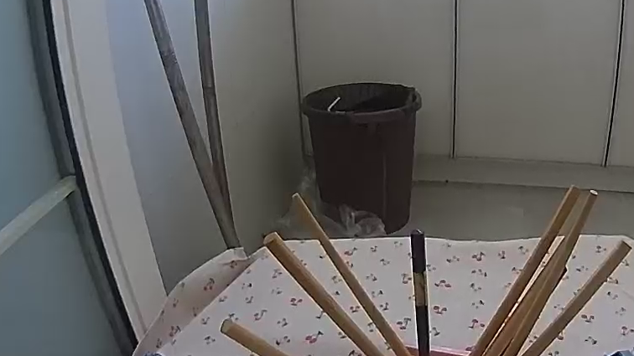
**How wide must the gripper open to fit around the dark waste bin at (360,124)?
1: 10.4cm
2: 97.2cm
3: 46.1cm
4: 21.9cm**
4

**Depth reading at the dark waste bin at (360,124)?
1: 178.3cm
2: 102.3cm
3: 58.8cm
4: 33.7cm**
2

